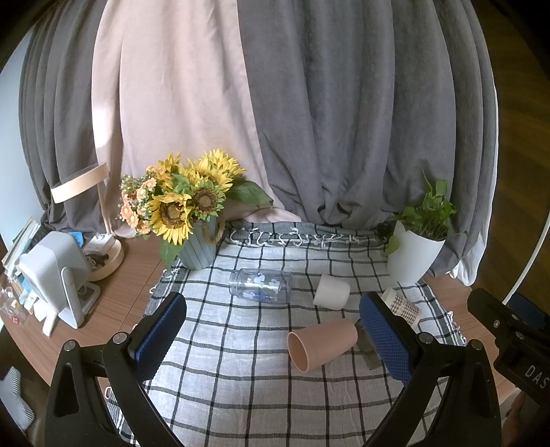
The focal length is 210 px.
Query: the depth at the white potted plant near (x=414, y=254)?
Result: 40 cm
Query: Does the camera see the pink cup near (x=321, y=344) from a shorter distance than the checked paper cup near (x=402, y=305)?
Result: Yes
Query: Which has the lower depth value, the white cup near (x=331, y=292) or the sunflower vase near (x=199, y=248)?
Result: The white cup
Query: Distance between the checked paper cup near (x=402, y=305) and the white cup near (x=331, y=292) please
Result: 15 cm
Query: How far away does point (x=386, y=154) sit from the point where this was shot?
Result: 42 cm
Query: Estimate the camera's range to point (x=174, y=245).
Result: 35 cm
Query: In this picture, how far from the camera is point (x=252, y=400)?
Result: 25 cm
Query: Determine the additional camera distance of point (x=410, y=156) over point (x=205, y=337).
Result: 9 cm
